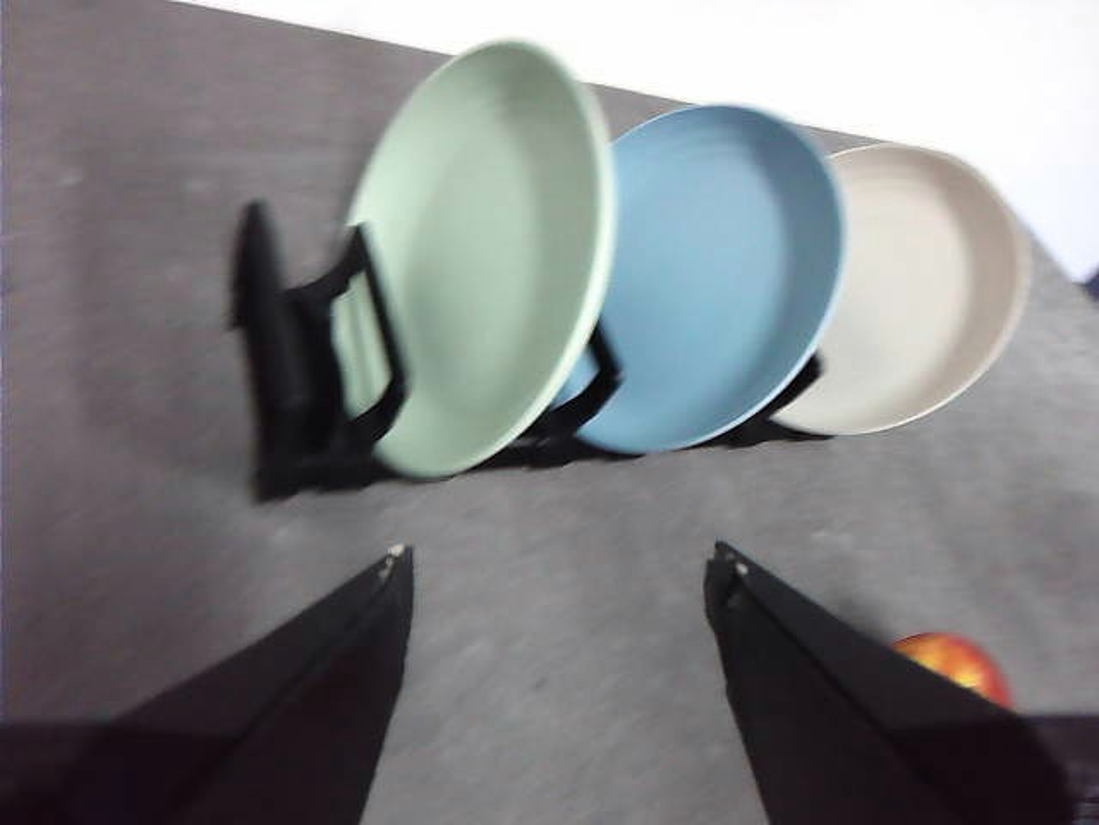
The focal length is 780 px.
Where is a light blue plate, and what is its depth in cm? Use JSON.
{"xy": [730, 222], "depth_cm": 44.0}
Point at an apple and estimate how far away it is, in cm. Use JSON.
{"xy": [948, 653], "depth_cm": 42.3}
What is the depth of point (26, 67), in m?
0.48
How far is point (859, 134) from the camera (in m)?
0.92
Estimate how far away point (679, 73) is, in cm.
76.1
